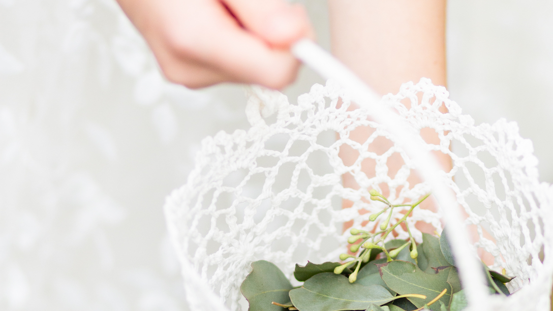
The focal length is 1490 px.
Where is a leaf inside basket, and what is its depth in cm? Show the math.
Pixel: (337, 296)
Opposite edges: (290, 297), (393, 293)
Span in pixels = sqrt((393 - 290)**2 + (297 - 293)**2) = 103 px
Real span ~ 4.2 cm
Distance from the camera = focal length * real span / span in pixels = 1490 * 4.2 / 103 = 60.8 cm
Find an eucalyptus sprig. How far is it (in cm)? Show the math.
Pixel: (378, 236)
Opposite edges: (336, 274), (428, 192)
Span in pixels = sqrt((428 - 336)**2 + (274 - 192)**2) = 123 px
Real span ~ 5.3 cm
Distance from the camera = focal length * real span / span in pixels = 1490 * 5.3 / 123 = 64.2 cm
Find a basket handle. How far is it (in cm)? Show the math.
Pixel: (413, 155)
Opposite edges: (305, 37), (487, 302)
Span in pixels = sqrt((487 - 305)**2 + (302 - 37)**2) = 321 px
Real span ~ 11.5 cm
Distance from the camera = focal length * real span / span in pixels = 1490 * 11.5 / 321 = 53.4 cm
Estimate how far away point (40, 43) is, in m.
0.76
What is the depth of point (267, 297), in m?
0.62
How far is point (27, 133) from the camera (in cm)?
77.8
